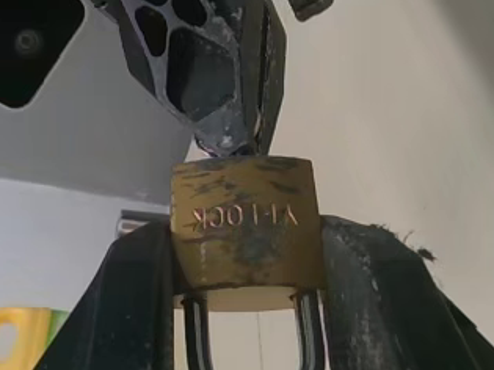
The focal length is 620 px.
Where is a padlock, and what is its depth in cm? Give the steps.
Location: (245, 212)
Endpoints: (182, 297), (321, 288)
Apparent size = √((321 − 182)² + (297 − 288)²) = 139 px
True size ≈ 2.1 cm
Distance = focal length × true size ÷ apparent size = 620 × 2.1 ÷ 139 = 9.4 cm
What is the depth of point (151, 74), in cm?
14.2
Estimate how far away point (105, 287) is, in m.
0.077
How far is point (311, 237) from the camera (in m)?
0.095
